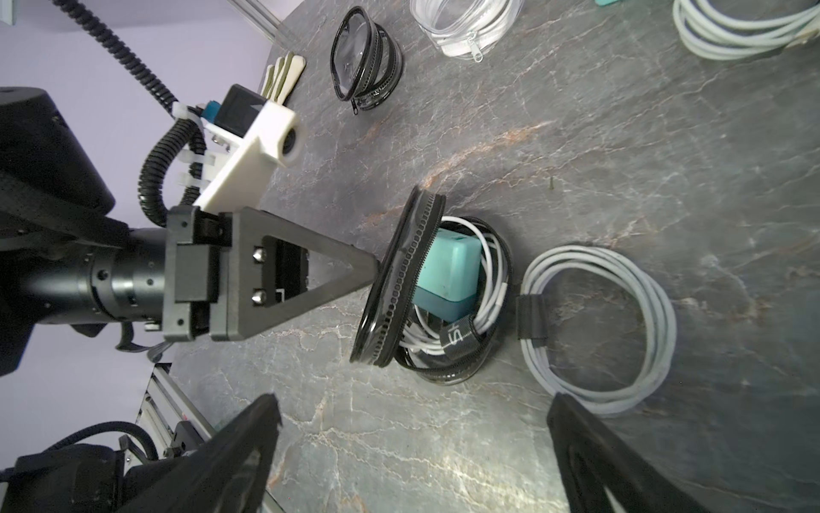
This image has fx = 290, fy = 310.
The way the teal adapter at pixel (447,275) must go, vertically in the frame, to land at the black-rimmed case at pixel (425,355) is down.
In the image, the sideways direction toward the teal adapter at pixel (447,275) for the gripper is right.
